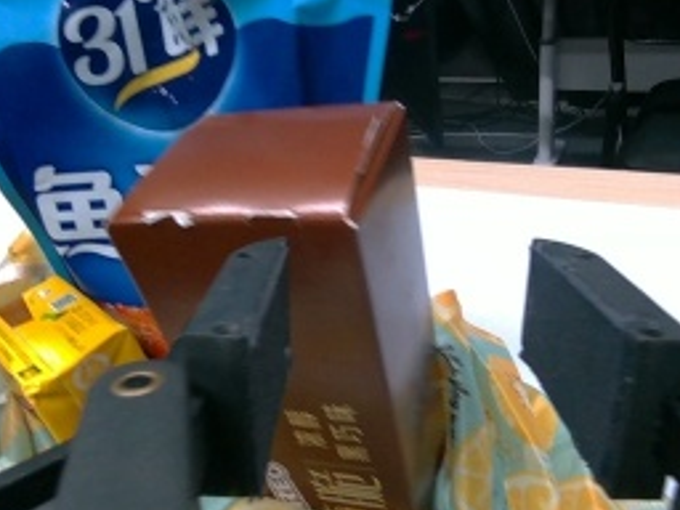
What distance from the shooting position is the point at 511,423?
8.22 inches

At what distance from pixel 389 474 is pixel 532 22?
1.810 m

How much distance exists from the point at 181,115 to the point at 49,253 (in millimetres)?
88

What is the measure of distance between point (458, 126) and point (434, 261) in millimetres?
1791

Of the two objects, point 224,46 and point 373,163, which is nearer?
point 373,163

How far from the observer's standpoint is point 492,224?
42.5cm

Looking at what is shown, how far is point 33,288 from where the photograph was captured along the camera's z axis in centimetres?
25.3

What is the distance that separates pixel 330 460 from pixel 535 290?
9.7cm

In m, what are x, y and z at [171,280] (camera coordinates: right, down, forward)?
(-0.038, 0.006, 0.131)

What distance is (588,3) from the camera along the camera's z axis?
1.483 meters

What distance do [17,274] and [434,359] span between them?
183mm

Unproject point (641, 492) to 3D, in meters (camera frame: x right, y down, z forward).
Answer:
(0.040, 0.031, 0.074)

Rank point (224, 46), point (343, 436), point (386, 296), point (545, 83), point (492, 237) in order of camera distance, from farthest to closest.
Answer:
point (545, 83) → point (492, 237) → point (224, 46) → point (343, 436) → point (386, 296)

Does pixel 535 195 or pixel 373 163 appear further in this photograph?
pixel 535 195

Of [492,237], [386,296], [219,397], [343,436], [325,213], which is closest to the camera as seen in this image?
[219,397]

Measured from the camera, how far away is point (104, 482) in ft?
0.169

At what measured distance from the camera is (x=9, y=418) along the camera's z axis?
0.250 metres

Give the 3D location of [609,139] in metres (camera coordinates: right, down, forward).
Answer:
(0.475, -0.203, 0.995)

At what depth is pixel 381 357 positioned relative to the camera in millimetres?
128

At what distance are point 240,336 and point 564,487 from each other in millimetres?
188

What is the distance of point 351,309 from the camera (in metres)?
0.115

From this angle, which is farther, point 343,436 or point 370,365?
point 343,436

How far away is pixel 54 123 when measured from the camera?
0.214 m
